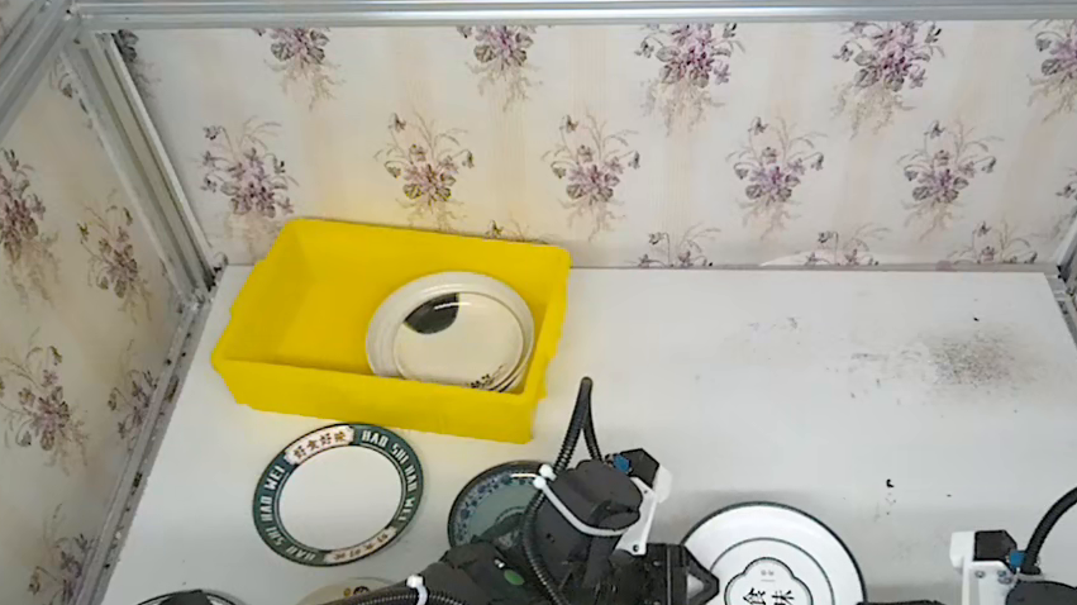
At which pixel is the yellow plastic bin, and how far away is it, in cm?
(422, 330), 111.4 cm
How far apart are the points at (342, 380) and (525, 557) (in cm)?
47.4
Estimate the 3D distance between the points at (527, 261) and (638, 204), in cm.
16.6
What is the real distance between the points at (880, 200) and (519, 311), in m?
0.502
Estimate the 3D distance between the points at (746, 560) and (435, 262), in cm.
59.3
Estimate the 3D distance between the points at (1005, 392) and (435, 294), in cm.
70.6
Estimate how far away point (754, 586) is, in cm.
84.5
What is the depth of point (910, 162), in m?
1.189
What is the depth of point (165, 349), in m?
1.199
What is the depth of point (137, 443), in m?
1.104
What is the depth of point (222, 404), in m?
1.071
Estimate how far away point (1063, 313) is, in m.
1.234
